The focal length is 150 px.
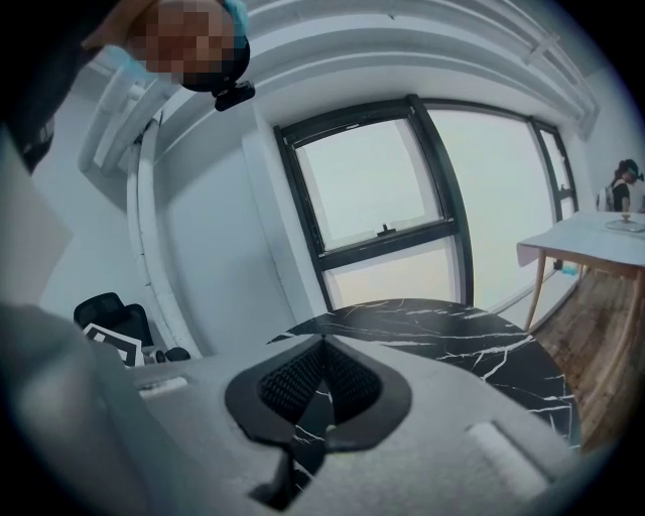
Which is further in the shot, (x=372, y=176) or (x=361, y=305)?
(x=372, y=176)

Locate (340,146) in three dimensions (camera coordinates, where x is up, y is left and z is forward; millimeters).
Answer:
(704, -101, 821)

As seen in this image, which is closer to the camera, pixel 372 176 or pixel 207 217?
pixel 207 217

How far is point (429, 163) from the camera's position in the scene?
0.730 metres

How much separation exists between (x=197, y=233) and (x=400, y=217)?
1169 mm

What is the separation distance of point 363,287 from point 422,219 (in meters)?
0.588

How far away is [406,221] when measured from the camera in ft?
2.862

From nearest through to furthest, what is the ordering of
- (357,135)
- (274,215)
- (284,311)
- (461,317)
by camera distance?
(461,317)
(274,215)
(284,311)
(357,135)

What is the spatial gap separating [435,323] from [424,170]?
0.933 m

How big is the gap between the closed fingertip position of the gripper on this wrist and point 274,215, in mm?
562

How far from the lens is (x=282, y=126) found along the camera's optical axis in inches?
30.22

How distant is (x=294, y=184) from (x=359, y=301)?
82.8cm

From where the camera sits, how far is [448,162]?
66.2cm

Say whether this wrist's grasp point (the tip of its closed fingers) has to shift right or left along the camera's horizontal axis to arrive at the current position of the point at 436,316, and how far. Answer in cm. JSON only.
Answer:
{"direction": "right", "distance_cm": 34.3}

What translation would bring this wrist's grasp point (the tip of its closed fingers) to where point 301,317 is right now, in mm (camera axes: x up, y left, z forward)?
(-207, 90, 534)

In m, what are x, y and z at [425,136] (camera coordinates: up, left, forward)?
(0.762, -0.632, 0.684)

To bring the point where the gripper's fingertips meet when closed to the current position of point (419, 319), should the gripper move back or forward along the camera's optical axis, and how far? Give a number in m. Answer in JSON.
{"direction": "forward", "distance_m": 0.290}

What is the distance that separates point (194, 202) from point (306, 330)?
850 millimetres

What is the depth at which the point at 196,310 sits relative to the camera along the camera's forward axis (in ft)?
2.417

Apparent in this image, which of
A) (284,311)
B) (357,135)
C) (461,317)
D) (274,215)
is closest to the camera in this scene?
(461,317)

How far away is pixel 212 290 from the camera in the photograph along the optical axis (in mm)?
690

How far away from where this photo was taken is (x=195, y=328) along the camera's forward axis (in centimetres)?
75.2

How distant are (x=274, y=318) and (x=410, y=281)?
840 mm

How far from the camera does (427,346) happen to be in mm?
293

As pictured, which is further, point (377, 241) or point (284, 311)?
point (377, 241)

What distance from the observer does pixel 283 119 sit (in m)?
0.710

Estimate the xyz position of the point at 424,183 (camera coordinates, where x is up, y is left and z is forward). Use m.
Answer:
(0.483, -0.647, 0.812)
